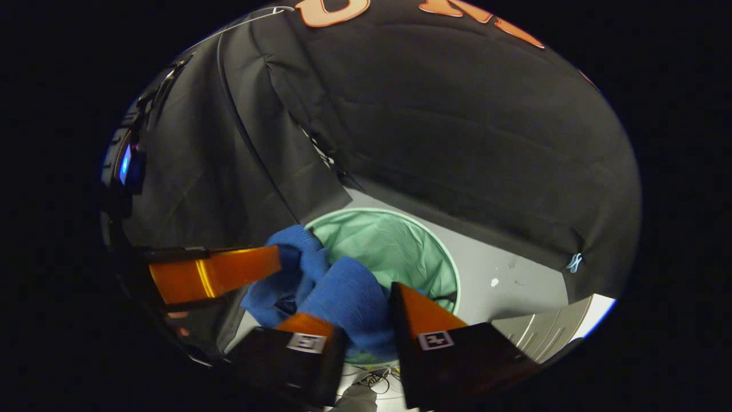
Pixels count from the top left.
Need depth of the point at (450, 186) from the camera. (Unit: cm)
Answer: 75.8
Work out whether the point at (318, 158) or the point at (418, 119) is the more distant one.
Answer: point at (318, 158)
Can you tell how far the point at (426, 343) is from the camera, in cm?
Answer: 6.1
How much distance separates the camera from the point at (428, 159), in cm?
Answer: 69.4
